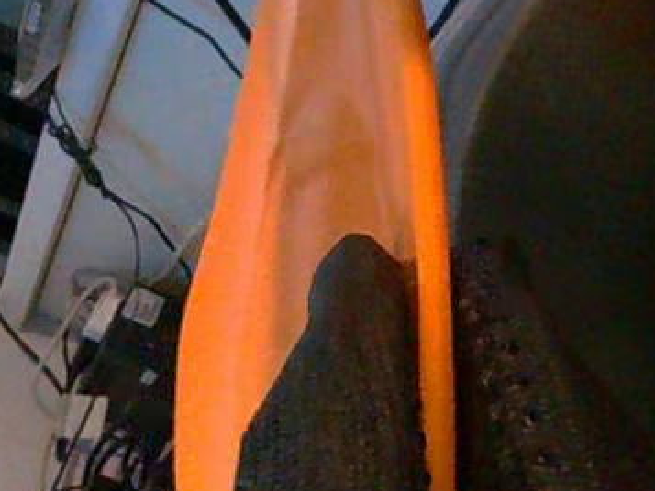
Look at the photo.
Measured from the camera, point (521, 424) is 63mm away.
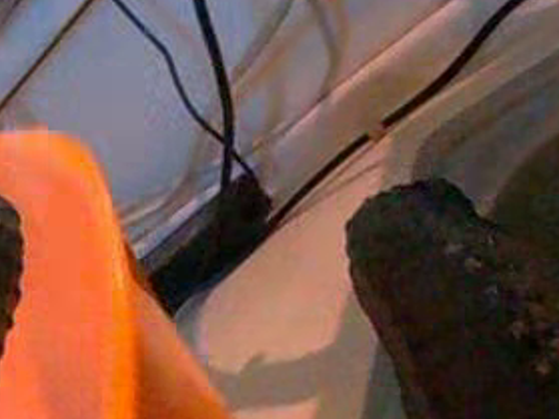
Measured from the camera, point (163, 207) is 619mm away.
